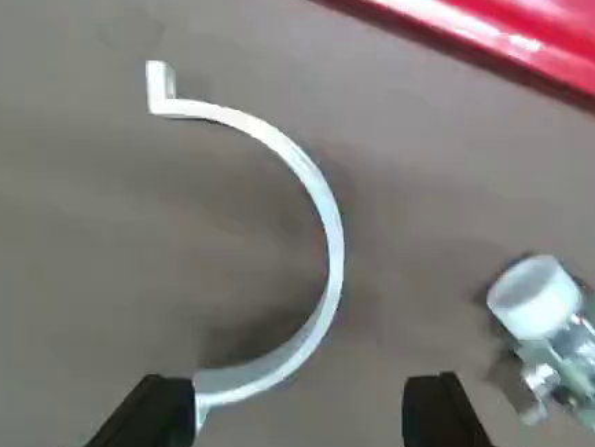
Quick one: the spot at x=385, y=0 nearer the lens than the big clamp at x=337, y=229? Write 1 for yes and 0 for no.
1
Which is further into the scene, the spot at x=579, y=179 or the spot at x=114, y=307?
Probably the spot at x=114, y=307.
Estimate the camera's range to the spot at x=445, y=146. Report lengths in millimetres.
That's 272 mm.
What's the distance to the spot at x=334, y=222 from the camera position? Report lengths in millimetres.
Maybe 281 mm.
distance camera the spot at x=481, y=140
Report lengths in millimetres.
I'd say 269 mm.
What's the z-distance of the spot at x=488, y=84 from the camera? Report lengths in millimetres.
262 mm from the camera.
